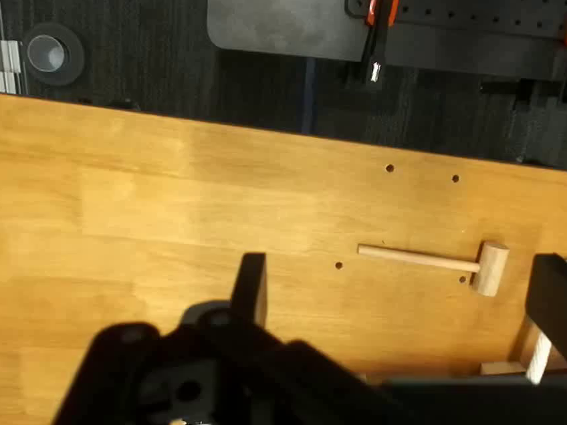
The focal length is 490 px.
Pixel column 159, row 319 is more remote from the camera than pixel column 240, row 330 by 499 millimeters.
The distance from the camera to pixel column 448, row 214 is 586 millimeters.
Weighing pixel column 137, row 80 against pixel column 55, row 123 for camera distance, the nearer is pixel column 55, row 123.
